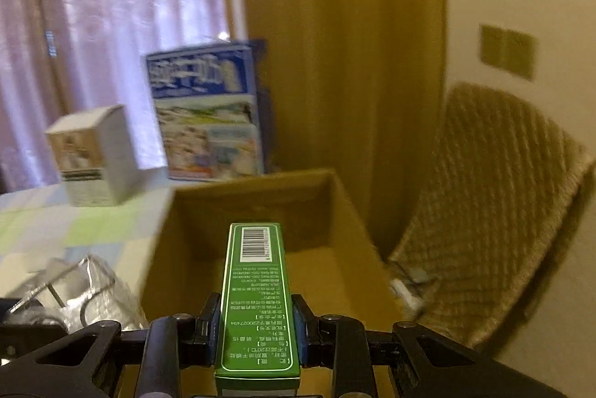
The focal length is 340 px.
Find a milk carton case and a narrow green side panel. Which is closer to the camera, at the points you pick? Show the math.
Milk carton case: at (206, 119), depth ≈ 61.6 cm
Narrow green side panel: at (256, 302), depth ≈ 11.9 cm
Comparison: 11.9 < 61.6
Answer: narrow green side panel
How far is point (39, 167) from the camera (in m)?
1.521
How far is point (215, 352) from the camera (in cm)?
10.0
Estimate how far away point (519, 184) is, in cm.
47.0
